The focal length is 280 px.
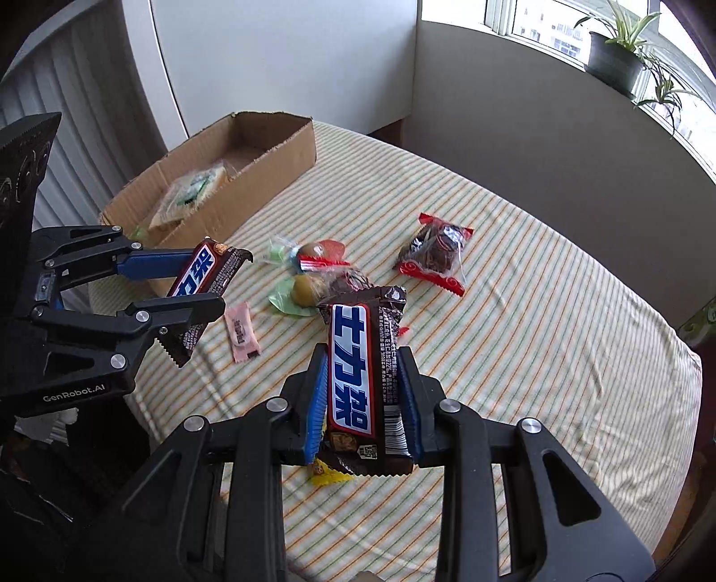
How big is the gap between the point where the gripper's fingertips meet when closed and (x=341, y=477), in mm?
86

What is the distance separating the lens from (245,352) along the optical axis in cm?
19.6

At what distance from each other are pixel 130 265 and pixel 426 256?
21.1 cm

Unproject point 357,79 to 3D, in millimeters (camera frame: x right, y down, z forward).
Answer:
(-3, -451, 493)

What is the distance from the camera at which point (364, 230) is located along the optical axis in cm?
26.6

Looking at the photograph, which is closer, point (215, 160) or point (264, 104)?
point (215, 160)

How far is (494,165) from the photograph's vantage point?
64.1 cm

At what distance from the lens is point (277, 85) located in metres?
0.376

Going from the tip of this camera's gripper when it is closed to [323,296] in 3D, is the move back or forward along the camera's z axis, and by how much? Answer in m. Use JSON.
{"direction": "forward", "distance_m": 0.079}

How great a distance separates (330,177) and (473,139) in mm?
535

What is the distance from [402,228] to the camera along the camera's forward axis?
26.8cm

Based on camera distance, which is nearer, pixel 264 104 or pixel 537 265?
pixel 537 265

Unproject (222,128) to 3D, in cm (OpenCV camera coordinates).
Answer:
(-20.6, -23.1, 33.0)

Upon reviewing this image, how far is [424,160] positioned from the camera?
336mm

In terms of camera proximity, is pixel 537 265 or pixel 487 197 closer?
pixel 537 265

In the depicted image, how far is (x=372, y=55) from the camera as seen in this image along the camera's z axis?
1.534ft

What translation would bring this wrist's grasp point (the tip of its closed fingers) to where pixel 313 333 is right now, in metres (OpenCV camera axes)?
(-0.036, 0.002, 0.078)

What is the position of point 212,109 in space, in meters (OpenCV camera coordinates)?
(-0.226, -0.267, 0.320)

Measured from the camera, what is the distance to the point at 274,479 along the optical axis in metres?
0.054

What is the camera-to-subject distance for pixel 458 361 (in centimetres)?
19.3

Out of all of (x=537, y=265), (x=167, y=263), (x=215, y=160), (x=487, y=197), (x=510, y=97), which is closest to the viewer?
(x=167, y=263)

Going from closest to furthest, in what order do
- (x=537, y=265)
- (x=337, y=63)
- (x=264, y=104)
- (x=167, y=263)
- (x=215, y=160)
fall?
1. (x=167, y=263)
2. (x=537, y=265)
3. (x=215, y=160)
4. (x=264, y=104)
5. (x=337, y=63)

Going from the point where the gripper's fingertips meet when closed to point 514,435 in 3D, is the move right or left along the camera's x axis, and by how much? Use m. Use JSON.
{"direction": "right", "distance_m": 0.046}

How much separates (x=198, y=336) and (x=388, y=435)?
11.7cm

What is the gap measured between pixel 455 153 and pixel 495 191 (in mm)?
159

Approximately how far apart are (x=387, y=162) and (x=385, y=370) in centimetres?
29.5

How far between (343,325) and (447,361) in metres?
0.117
